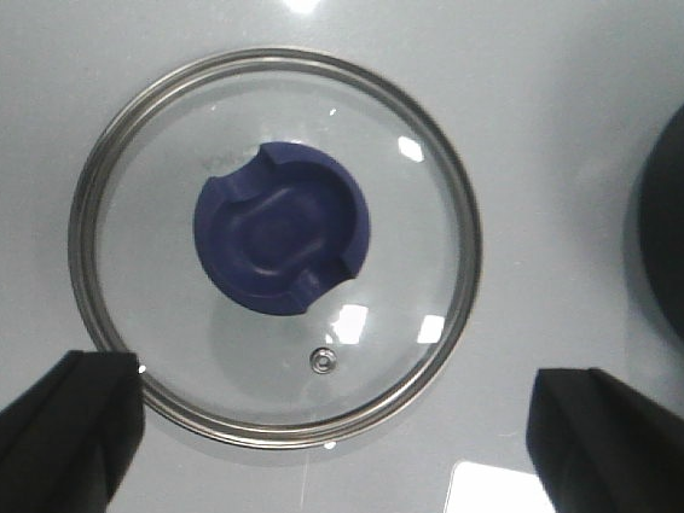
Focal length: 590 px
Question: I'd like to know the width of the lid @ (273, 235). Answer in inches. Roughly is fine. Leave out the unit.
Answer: 7

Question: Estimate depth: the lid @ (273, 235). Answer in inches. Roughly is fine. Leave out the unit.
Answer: 8

